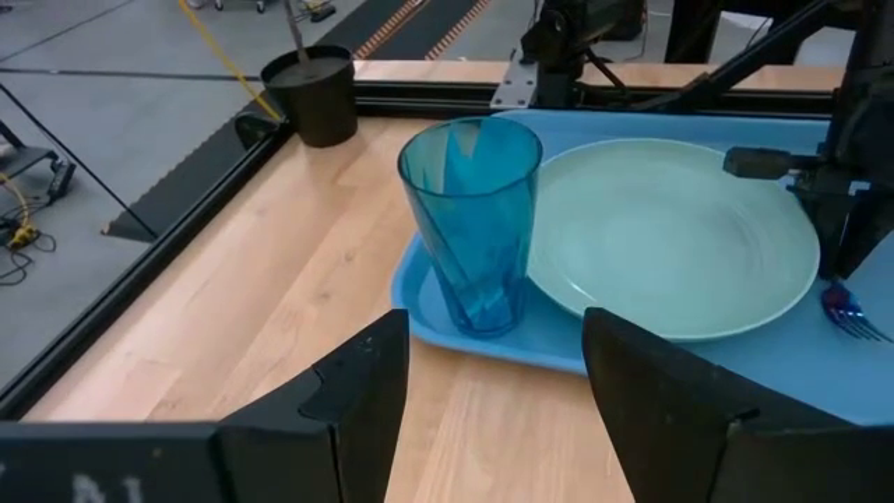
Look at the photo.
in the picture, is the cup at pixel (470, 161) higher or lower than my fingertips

Higher

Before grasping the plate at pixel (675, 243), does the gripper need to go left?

No

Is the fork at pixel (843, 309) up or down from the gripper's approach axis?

Down

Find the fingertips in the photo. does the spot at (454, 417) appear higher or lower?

Lower

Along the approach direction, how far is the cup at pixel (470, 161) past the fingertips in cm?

22.8cm

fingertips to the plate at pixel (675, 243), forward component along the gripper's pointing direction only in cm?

29.0cm

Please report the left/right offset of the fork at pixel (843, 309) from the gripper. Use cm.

28.5cm right

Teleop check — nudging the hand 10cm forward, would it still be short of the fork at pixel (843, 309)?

Yes

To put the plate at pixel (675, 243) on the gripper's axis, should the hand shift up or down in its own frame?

Down

